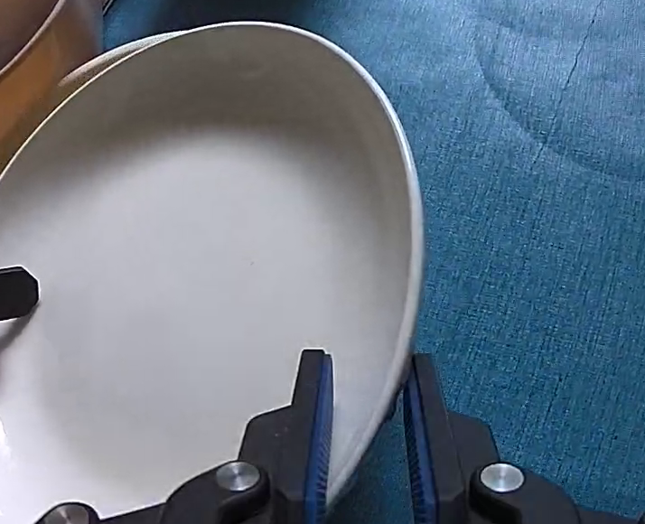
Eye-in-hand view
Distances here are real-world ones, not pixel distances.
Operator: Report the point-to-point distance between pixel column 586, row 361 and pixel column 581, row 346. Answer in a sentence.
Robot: Measured point to point, pixel column 586, row 361 and pixel column 581, row 346 are 5 mm apart.
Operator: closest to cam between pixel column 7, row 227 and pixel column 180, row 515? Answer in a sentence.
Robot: In the comparison between pixel column 7, row 227 and pixel column 180, row 515, the closer to the camera is pixel column 180, row 515.
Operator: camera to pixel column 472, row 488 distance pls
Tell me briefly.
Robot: The depth of pixel column 472, row 488 is 75 mm.
